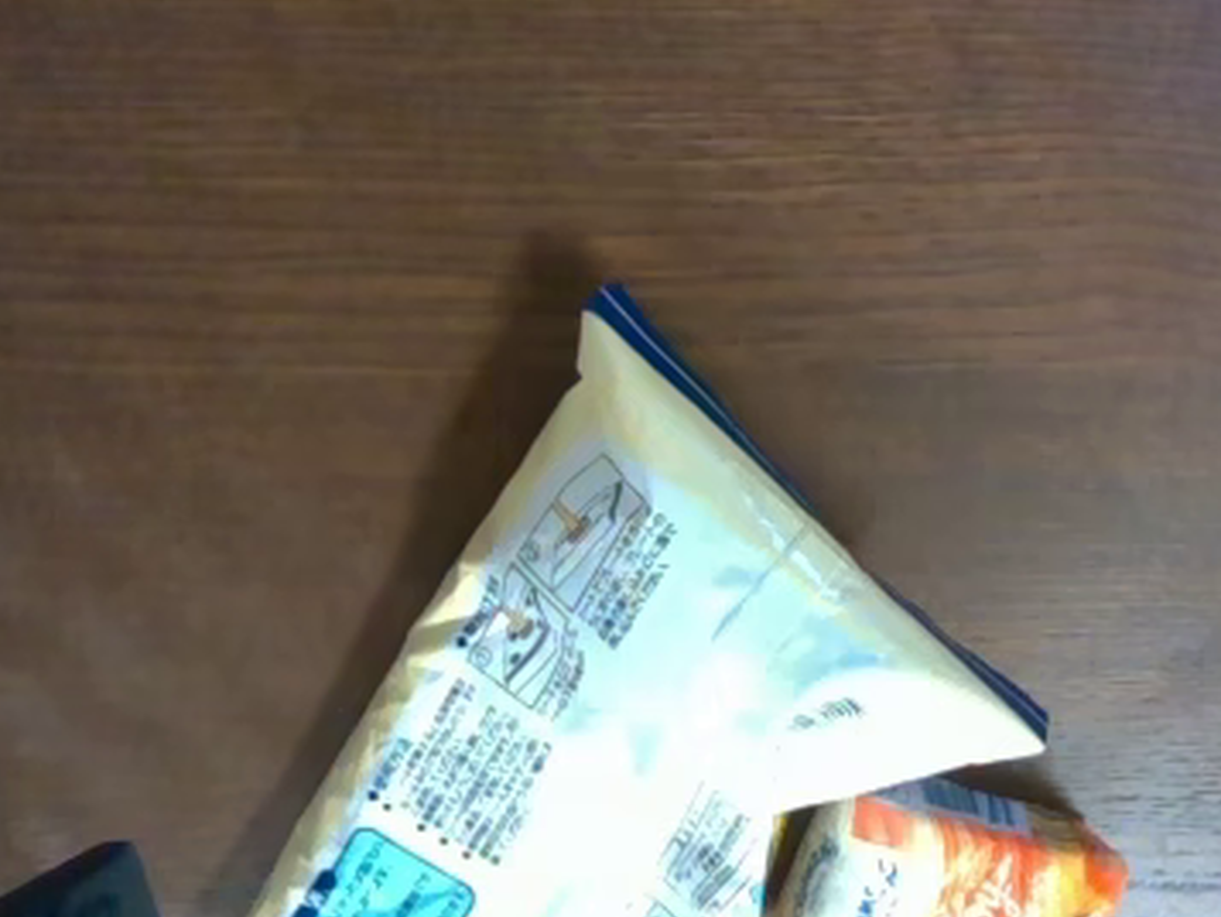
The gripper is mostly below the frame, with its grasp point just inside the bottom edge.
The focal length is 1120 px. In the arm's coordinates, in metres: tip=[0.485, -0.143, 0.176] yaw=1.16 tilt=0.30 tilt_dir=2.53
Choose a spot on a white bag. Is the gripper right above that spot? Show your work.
White bag: at (661, 679)
Spot straight below the gripper: (669, 566)
Error right in the picture ≈ -0.002 m
Error up in the picture ≈ -0.023 m
Picture right, in the arm's axes = (cos(yaw), sin(yaw)) = (cos(1.16), sin(1.16)) = (0.399, 0.917)
Picture up, in the arm's axes = (-sin(yaw), cos(yaw)) = (-0.917, 0.399)
Move = error right · picture right + error up · picture up = -0.002 · (0.399, 0.917) + (-0.023) · (-0.917, 0.399) = (0.020, -0.011) m
New position = tip + move = (0.485, -0.143) + (0.020, -0.011) = (0.505, -0.154) m
Length of the move = √(0.020² + (-0.011)²) = 0.023 m
Lined up (within 0.02 m)? 0.023 ≥ 0.02, so no
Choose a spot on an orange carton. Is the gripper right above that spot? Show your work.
Orange carton: at (952, 894)
Spot straight below the gripper: (669, 566)
Error right in the picture ≈ 0.068 m
Error up in the picture ≈ -0.087 m
Picture right, in the arm's axes = (cos(yaw), sin(yaw)) = (cos(1.16), sin(1.16)) = (0.399, 0.917)
Picture up, in the arm's axes = (-sin(yaw), cos(yaw)) = (-0.917, 0.399)
Move = error right · picture right + error up · picture up = 0.068 · (0.399, 0.917) + (-0.087) · (-0.917, 0.399) = (0.107, 0.028) m
New position = tip + move = (0.485, -0.143) + (0.107, 0.028) = (0.592, -0.115) m
Length of the move = √(0.107² + 0.028²) = 0.111 m
Lined up (within 0.02 m)? 0.111 ≥ 0.02, so no
